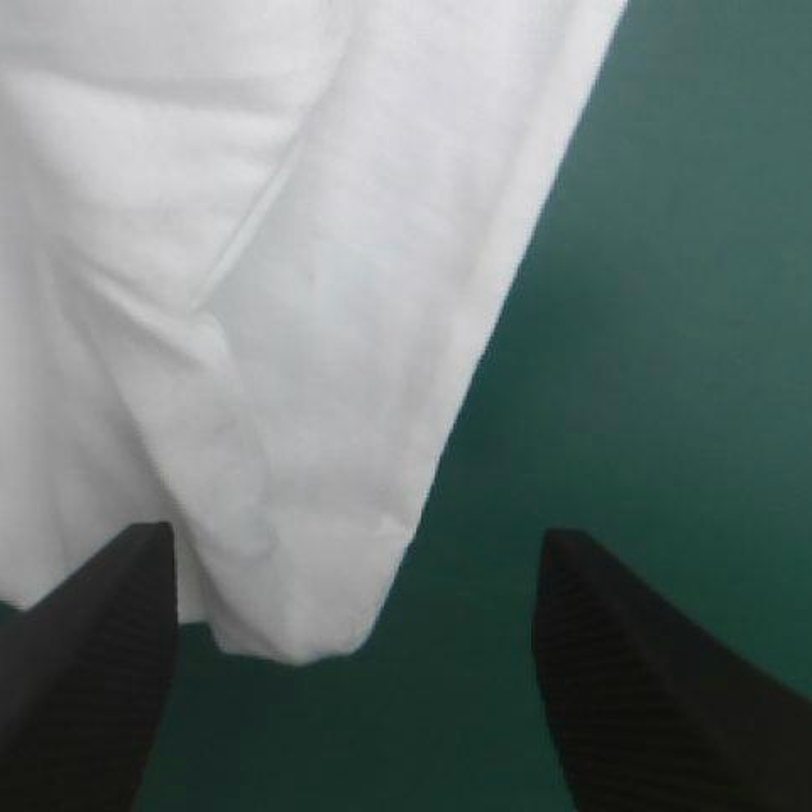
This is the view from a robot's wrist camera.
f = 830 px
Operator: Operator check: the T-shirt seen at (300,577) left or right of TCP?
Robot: left
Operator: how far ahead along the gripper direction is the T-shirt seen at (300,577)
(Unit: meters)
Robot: 0.029 meters
